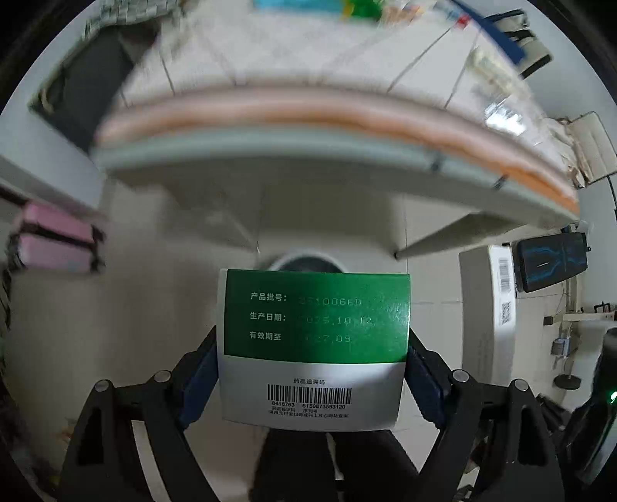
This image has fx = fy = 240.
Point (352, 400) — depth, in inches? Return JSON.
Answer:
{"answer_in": 3.4}
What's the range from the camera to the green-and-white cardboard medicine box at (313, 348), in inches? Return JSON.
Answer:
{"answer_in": 3.5}
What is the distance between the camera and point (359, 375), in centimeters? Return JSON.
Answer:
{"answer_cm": 8.8}
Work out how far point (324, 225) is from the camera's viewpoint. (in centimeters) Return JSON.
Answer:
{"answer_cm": 88.4}
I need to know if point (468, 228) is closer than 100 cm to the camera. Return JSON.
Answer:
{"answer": true}
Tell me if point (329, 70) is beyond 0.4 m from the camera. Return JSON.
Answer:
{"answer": false}
